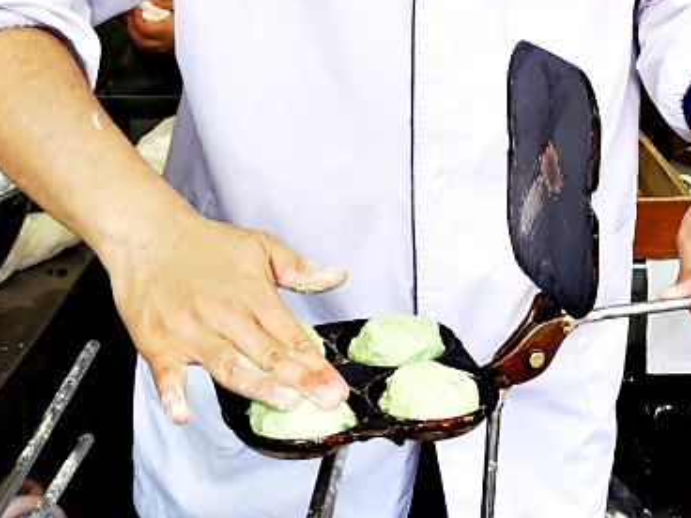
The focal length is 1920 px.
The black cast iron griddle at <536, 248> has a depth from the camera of 123 centimetres.
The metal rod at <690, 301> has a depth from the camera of 115 centimetres.
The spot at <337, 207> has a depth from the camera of 124 centimetres.
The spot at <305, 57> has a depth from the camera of 120 centimetres.
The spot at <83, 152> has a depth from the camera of 104 centimetres.
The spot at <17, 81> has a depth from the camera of 106 centimetres.
